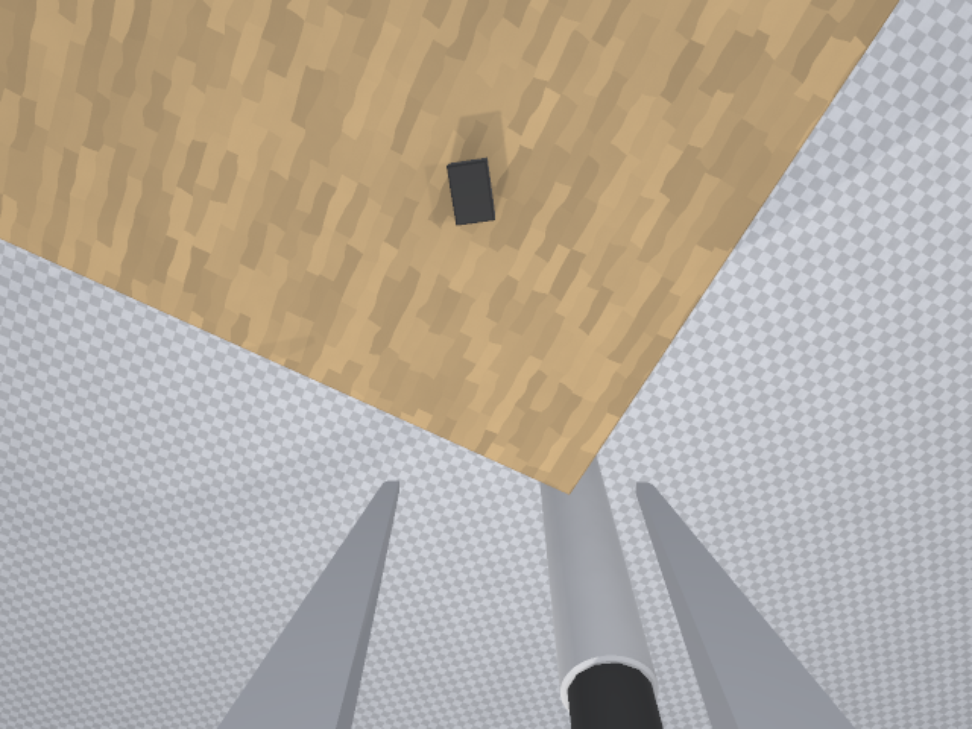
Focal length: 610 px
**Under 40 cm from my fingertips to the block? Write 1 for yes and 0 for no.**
1

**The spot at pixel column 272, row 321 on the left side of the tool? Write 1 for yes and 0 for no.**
1

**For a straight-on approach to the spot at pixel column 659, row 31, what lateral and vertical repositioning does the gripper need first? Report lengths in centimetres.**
right: 9.4 cm / up: 15.0 cm

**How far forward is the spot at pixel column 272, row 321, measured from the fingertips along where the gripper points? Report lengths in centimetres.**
25.4 cm

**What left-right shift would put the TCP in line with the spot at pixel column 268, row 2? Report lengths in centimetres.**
left: 14.4 cm

